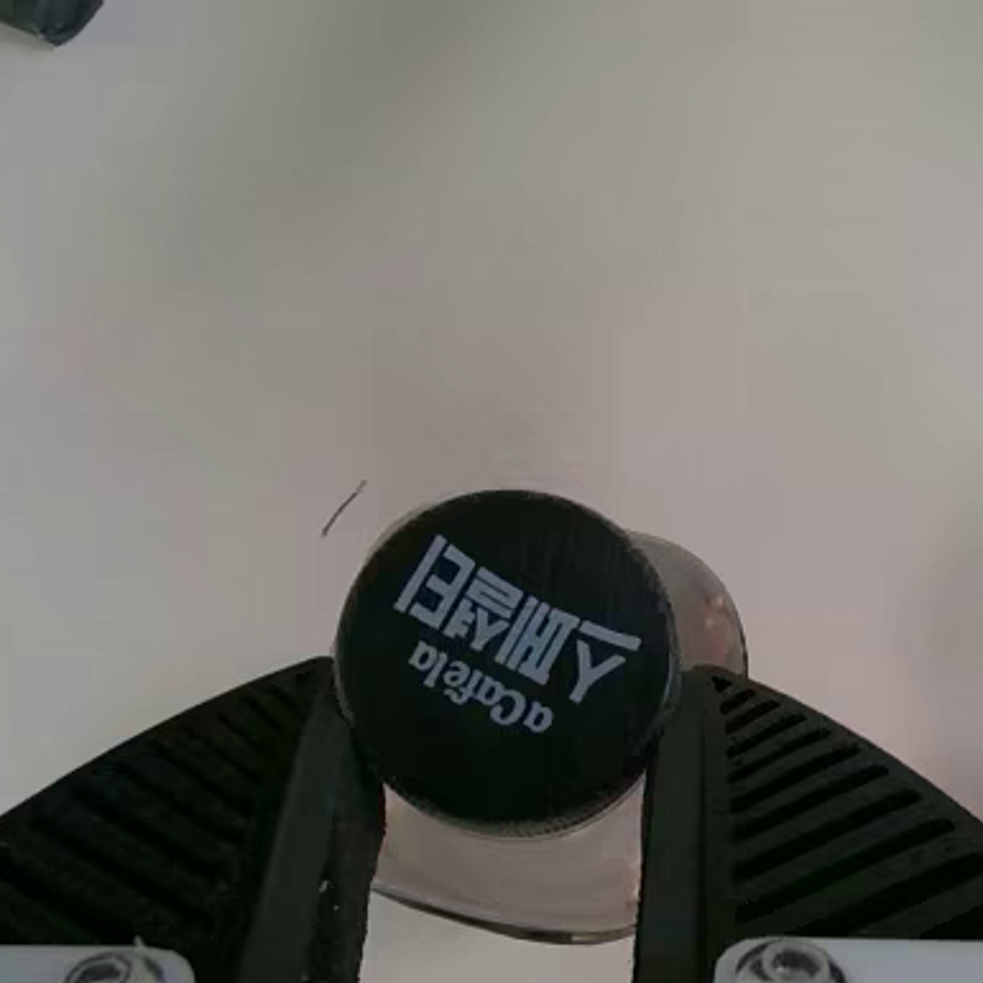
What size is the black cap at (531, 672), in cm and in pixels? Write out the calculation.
Physical span ≈ 3.7 cm
Edges: (356, 585), (658, 735)
Span in pixels = √((658 - 356)² + (735 - 585)²) = 337 px
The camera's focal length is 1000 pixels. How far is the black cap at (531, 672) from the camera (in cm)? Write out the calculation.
Distance = focal length × physical span / span in pixels = 1000 × 3.7 / 337 = 11.0 cm
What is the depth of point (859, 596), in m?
0.313
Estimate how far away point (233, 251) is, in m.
0.342
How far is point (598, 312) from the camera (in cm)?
33.9
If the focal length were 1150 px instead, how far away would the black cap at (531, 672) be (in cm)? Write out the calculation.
Distance = focal length × physical span / span in pixels = 1150 × 3.7 / 337 = 12.6 cm
